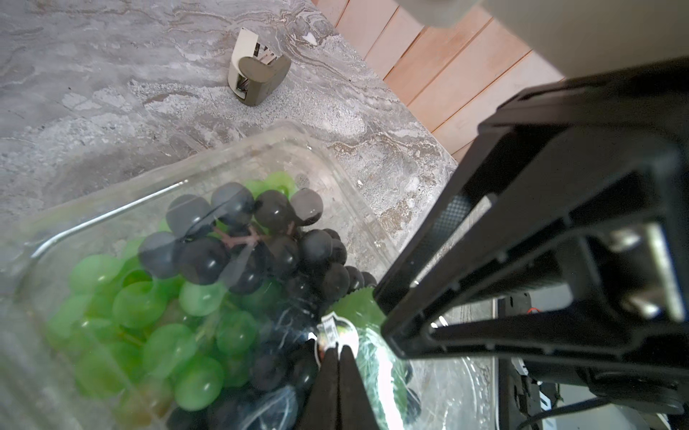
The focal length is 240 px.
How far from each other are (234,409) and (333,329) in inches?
1.96

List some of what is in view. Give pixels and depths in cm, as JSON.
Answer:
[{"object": "small sticker", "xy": [332, 331], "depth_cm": 9.6}]

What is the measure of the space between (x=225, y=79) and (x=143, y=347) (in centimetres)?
20.6

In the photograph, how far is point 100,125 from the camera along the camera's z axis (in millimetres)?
153

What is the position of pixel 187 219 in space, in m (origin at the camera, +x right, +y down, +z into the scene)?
(-0.061, 0.000, 0.098)

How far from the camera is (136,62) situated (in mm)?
178

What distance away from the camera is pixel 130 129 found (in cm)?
16.1

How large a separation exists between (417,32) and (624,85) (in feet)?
1.314

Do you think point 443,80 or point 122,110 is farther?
point 443,80

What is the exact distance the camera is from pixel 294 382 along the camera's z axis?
0.104 meters

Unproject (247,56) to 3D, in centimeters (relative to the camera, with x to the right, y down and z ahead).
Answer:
(-7.6, -12.9, 20.4)

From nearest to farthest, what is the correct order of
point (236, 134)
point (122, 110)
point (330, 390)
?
point (330, 390) < point (122, 110) < point (236, 134)

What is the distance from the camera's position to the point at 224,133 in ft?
0.646

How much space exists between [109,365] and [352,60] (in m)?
0.379

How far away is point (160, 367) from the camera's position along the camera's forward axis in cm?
9.0

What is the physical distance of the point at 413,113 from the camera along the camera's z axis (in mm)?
454

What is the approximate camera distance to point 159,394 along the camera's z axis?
8.9cm

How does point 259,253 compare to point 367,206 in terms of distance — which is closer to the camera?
point 259,253
